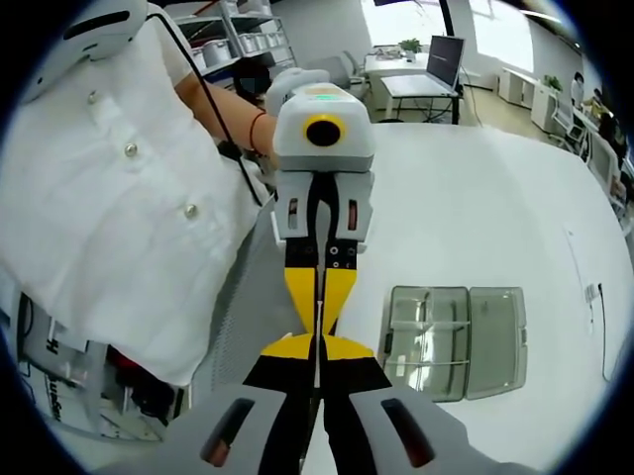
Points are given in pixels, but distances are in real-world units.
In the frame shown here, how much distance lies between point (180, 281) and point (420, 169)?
540 millimetres

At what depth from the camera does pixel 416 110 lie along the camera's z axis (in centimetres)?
209.5

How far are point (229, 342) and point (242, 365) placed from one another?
0.033 metres

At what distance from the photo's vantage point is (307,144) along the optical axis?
5.44 inches

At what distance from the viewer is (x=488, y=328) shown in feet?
0.689

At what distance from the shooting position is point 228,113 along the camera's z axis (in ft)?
0.847

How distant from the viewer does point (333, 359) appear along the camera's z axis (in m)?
0.082

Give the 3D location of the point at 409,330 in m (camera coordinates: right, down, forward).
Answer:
(0.138, 0.134, 0.275)

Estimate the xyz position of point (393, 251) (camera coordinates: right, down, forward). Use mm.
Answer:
(137, 18, 363)

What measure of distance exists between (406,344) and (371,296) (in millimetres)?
99

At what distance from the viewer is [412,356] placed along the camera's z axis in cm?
25.0

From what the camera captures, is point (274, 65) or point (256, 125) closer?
point (256, 125)

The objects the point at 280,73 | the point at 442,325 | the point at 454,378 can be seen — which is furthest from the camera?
the point at 442,325

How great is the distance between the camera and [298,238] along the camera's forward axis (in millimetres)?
150

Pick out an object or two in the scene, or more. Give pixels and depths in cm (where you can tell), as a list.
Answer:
- white table [475, 218]: 34.5 cm
- clear plastic box [457, 341]

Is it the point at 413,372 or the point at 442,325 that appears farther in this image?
the point at 442,325

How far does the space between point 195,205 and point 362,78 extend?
2.920 m

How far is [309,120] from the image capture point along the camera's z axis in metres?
0.118
